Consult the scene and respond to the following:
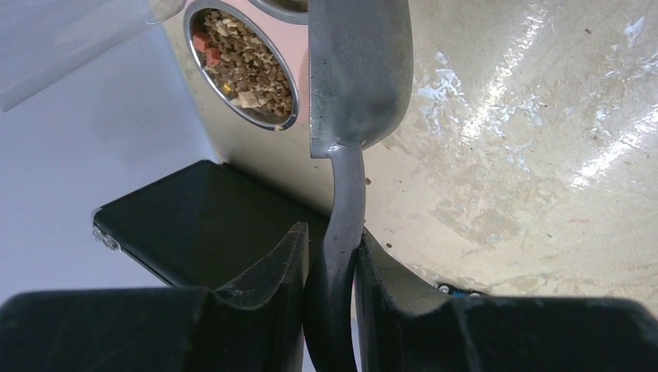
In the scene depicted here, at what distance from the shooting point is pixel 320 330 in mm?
106

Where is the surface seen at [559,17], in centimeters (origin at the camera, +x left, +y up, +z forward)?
(-12.8, 9.9, 19.0)

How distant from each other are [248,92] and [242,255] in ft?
0.703

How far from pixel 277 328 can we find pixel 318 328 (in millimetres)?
40

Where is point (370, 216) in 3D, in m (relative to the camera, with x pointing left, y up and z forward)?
(-0.051, -0.037, 0.487)

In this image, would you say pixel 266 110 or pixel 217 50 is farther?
pixel 266 110

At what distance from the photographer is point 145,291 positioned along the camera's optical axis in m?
0.034

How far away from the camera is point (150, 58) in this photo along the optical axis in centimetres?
46.2

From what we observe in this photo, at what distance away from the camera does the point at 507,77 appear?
0.232m

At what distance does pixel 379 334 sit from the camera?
0.244ft

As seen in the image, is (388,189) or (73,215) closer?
(388,189)

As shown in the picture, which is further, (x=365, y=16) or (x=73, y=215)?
(x=73, y=215)

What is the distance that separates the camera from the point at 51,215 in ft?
1.508

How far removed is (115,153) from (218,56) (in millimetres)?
291

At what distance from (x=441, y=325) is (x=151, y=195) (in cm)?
53.6

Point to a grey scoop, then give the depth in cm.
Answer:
[359,70], 11.5 cm

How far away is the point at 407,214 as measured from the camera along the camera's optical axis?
429 mm

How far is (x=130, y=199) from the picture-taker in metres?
0.480
